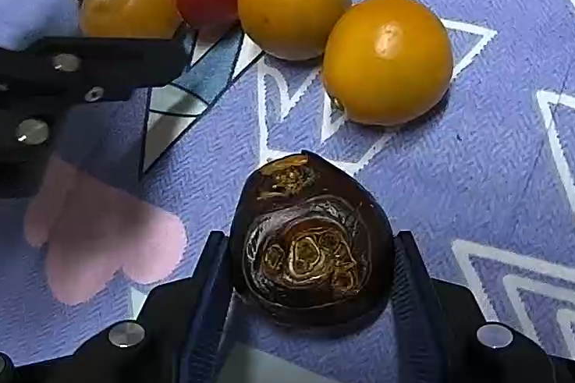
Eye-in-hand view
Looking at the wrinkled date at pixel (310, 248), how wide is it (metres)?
0.040
